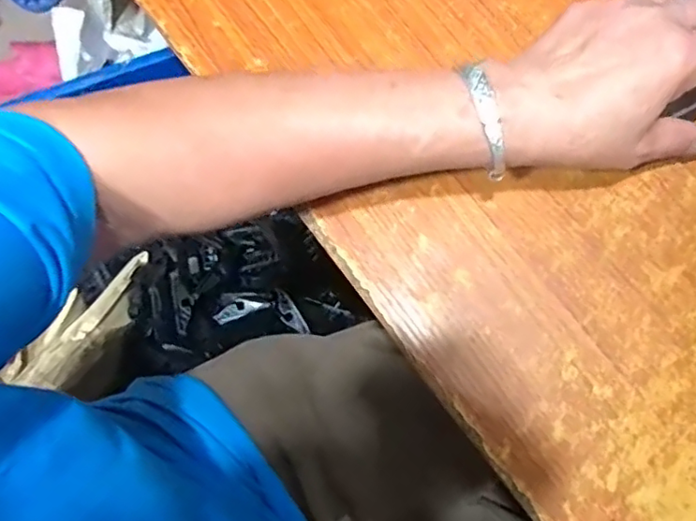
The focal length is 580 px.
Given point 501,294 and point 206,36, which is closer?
point 501,294

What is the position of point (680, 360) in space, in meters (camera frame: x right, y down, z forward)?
(0.190, 0.057, 0.317)

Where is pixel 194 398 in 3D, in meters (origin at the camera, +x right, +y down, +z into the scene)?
(-0.110, 0.100, 0.437)

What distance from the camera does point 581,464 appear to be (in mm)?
314

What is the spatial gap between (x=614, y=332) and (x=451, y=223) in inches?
4.44

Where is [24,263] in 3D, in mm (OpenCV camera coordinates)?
(-117, 1, 224)

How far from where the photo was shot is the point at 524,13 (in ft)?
1.195

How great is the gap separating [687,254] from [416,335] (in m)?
0.166

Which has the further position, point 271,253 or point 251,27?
point 271,253

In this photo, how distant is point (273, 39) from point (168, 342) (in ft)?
1.394

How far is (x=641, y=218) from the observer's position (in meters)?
0.333

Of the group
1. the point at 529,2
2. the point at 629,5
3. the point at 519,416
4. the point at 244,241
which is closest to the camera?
the point at 629,5

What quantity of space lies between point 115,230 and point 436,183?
0.588ft

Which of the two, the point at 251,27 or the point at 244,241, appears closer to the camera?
the point at 251,27

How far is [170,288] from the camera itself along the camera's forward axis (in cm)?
70.9

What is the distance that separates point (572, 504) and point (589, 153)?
0.619ft

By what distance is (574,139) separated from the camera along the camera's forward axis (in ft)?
0.907

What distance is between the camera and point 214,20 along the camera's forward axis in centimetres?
38.5

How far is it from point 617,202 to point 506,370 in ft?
0.399

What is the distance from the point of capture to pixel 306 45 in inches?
14.93

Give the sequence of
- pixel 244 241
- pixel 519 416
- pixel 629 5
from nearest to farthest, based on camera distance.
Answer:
pixel 629 5
pixel 519 416
pixel 244 241

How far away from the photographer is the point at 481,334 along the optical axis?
1.086 ft

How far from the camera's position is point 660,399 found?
0.316 metres
